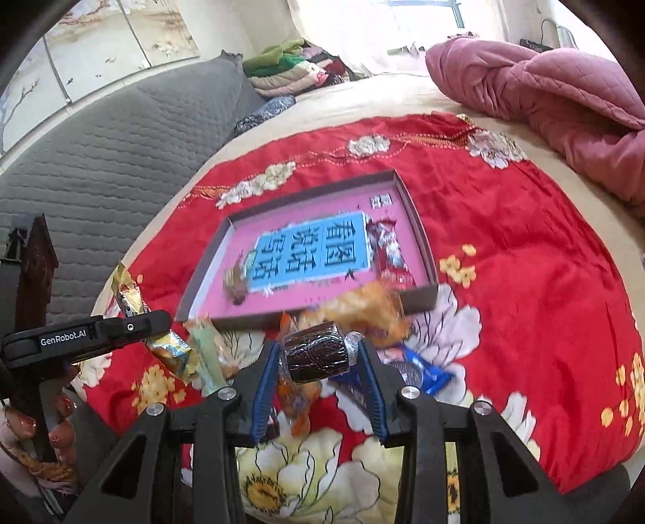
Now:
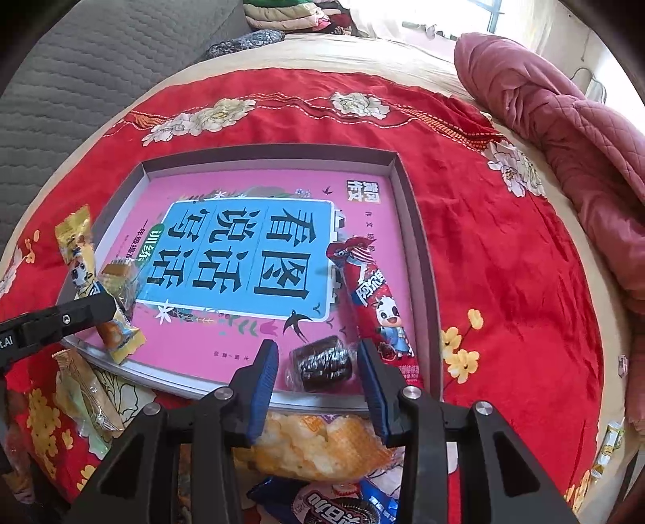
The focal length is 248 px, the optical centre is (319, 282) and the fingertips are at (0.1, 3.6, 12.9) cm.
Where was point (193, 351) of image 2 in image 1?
[291, 303]
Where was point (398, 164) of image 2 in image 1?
[397, 177]
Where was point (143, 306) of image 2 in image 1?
[252, 291]
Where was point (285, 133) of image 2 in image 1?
[322, 179]
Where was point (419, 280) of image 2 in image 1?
[420, 238]
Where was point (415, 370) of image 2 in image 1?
[427, 284]
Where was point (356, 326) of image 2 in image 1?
[386, 268]
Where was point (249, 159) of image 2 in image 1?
[302, 201]
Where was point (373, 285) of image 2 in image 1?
[394, 246]
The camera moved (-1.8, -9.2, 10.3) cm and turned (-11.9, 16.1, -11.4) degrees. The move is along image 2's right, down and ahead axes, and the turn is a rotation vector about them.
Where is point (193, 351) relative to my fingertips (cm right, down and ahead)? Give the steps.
Same point in image 1: (291, 303)
Lens distortion: too large to triangulate
Estimated depth ~ 14.8 cm
Right of the camera ~ -8.6 cm
Down from the camera ~ 4.7 cm
From the fingertips = (right, down, depth) - fingertips = (-8.6, 4.7, 14.8) - (0.1, 3.6, 12.9) = (-8.7, 1.1, 1.9) cm
If I closed now, would that point be between the fingertips? no
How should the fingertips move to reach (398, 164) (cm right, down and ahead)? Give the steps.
Same point in image 1: (397, 177)
Lens distortion: too large to triangulate
Estimated depth ~ 21.2 cm
Right of the camera ~ 7.6 cm
Down from the camera ~ -11.4 cm
From the fingertips = (right, down, depth) - fingertips = (7.6, -11.4, 21.2) - (0.1, 3.6, 12.9) = (7.5, -15.0, 8.3) cm
If I closed now, would that point be between the fingertips? no
